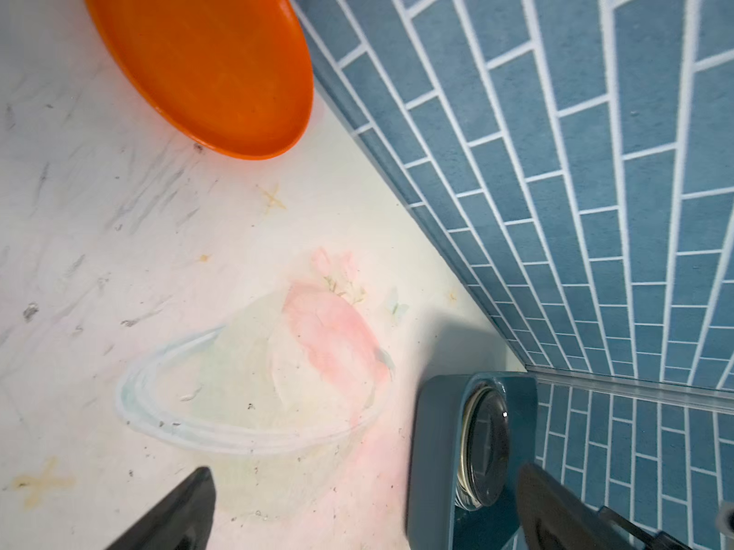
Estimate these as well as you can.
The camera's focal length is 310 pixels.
Behind the point at column 300, row 200, at a greater camera distance, sits the point at column 485, row 298, by 12.5 in.
From the lens, the point at column 178, row 217 is about 8.3 in away.
From the camera's viewpoint, the closer of the point at column 446, row 116 and the point at column 76, row 439 is the point at column 76, row 439.
